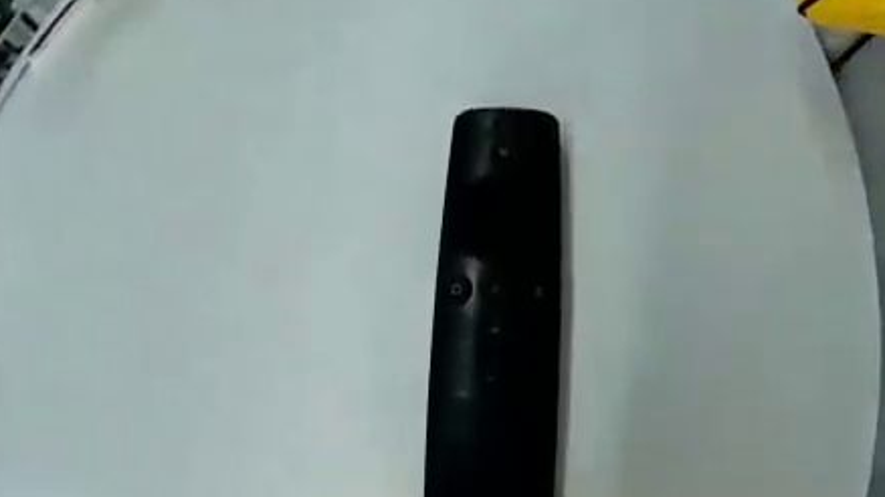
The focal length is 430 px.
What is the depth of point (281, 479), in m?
0.133
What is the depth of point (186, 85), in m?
0.176
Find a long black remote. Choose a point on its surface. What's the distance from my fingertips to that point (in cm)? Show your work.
Where the fingertips would meet: at (487, 475), depth ≈ 12.4 cm
Long black remote: at (498, 312), depth ≈ 11.6 cm
Forward = object depth - fingertip depth = 11.6 - 12.4 = -0.8 cm
Right of the fingertips ≈ 0.3 cm
Down from the fingertips ≈ -5.0 cm
Distance = √(forward² + right² + down²) = √((-0.8)² + 0.3² + (-5.0)²) = 5.1 cm
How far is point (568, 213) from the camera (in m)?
0.148
